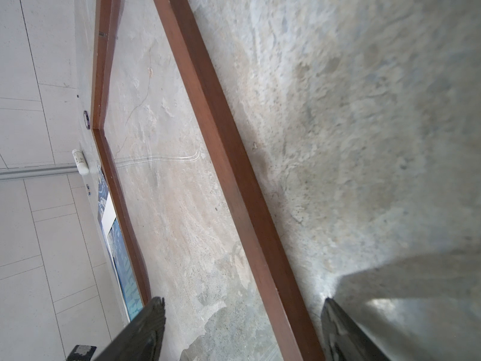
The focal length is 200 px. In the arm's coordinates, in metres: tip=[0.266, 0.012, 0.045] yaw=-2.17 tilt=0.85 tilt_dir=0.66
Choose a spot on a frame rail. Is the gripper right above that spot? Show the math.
Frame rail: pixel (225, 156)
Spot straight below the gripper: (271, 288)
Offset right in the image ≈ -0.033 m
Offset up in the image ≈ 0.063 m
Image right, in the arm's axes = (cos(yaw), sin(yaw)) = (cos(-2.17), sin(-2.17)) = (-0.564, -0.826)
Image up, in the arm's axes = (-sin(yaw), cos(yaw)) = (0.826, -0.564)
Move = offset right × image right + offset up × image up = -0.033 × (-0.564, -0.826) + 0.063 × (0.826, -0.564) = (0.071, -0.008) m
New position = tip + move = (0.266, 0.012) + (0.071, -0.008) = (0.337, 0.004) m
Length of the move = √(0.071² + (-0.008)²) = 0.071 m
Lined up (within 0.02 m)? 0.071 ≥ 0.02, so no
